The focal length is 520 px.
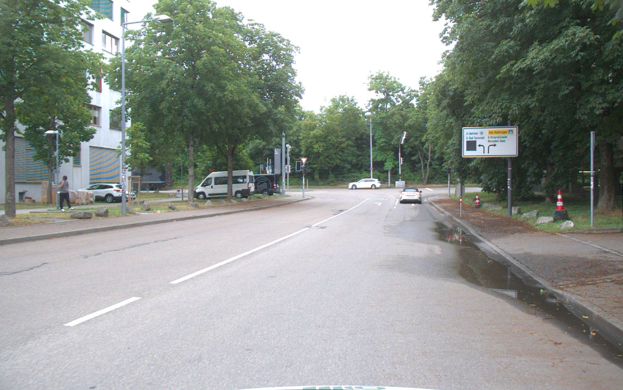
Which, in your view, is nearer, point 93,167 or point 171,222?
point 171,222

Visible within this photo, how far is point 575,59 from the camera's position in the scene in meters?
16.4

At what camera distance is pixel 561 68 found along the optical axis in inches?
668

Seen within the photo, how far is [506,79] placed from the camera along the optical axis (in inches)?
707

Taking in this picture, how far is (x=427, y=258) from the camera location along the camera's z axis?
11.9 m

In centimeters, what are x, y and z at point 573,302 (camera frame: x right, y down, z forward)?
(370, 151, 755)

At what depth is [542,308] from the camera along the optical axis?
7.28m

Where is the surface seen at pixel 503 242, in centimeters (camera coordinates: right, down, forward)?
(531, 138, 1488)

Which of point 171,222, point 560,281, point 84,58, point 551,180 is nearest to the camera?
point 560,281

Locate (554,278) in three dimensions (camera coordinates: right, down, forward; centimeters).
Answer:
(421, 146, 928)

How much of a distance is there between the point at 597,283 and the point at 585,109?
34.1ft

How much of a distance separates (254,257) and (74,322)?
603 centimetres

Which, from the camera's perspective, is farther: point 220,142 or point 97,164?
point 97,164

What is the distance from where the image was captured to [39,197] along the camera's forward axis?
42875 mm

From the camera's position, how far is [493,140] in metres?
23.9

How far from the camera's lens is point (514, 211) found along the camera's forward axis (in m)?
25.1

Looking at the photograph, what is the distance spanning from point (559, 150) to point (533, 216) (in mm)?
5961

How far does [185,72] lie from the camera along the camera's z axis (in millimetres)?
30401

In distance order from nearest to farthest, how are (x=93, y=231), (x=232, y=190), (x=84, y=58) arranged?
1. (x=93, y=231)
2. (x=84, y=58)
3. (x=232, y=190)

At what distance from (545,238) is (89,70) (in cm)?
1648

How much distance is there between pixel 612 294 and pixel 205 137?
1256 inches

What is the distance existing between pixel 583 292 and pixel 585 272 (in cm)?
202
